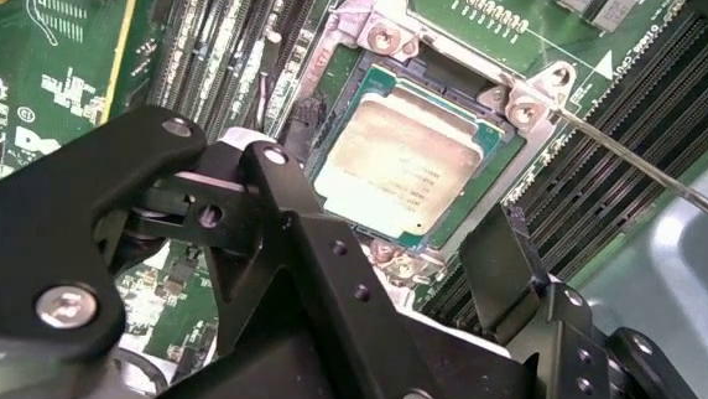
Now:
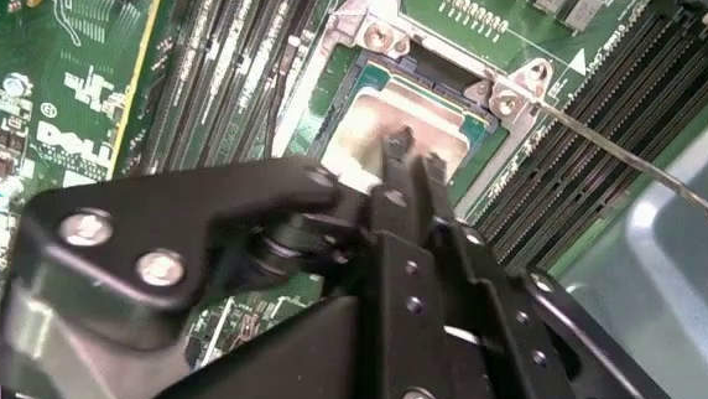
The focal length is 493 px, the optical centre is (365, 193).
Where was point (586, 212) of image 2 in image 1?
[607, 226]
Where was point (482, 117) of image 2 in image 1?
[497, 125]
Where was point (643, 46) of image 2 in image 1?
[678, 49]
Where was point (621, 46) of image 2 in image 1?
[654, 48]
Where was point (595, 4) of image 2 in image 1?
[628, 2]
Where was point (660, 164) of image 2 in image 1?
[688, 176]
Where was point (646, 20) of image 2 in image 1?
[684, 20]
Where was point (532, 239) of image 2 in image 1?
[548, 253]
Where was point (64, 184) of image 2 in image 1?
hidden
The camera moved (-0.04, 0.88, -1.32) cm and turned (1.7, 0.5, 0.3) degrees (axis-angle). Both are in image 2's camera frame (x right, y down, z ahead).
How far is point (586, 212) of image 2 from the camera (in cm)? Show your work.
Same point in image 1: (607, 226)
Lens distortion: small
With the camera's turn undone = (607, 226) rotated by (-1.7, -0.5, -0.3) degrees = (602, 239)
Shift in y = 239 - 212 = 27 px
Pixels from centre = 239 - 193 = 46 px
Depth = (focal length · move down - pixels from centre · move ahead) / shift = (493 · 0.88 - 46 · (-1.32)) / 27 = (433.84 - (-60.72)) / 27 = 494.56 / 27 = 18.3 cm
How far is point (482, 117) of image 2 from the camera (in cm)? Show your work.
Same point in image 1: (497, 125)
Lens distortion: small
With the camera's turn undone = (497, 125) rotated by (-1.7, -0.5, -0.3) degrees = (492, 139)
Shift in y = 139 - 117 = 22 px
Pixels from centre = 139 - 193 = -54 px
Depth = (focal length · move down - pixels from centre · move ahead) / shift = (493 · 0.88 - (-54) · (-1.32)) / 22 = (433.84 - 71.28) / 22 = 362.56 / 22 = 16.5 cm
